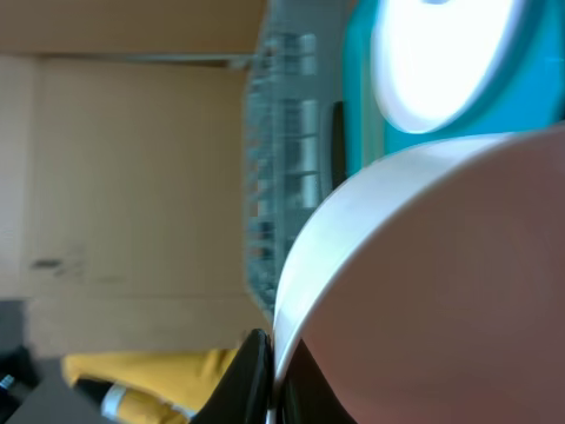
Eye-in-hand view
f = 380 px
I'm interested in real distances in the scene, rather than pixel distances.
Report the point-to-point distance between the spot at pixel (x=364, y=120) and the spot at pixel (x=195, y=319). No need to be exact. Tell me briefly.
Best guess: 31 inches.

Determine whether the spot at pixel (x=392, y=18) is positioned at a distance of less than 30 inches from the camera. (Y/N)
Y

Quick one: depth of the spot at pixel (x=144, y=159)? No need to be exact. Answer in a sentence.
It's about 42 inches away.

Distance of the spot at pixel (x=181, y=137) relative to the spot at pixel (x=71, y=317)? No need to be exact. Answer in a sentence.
I'd say 23 inches.

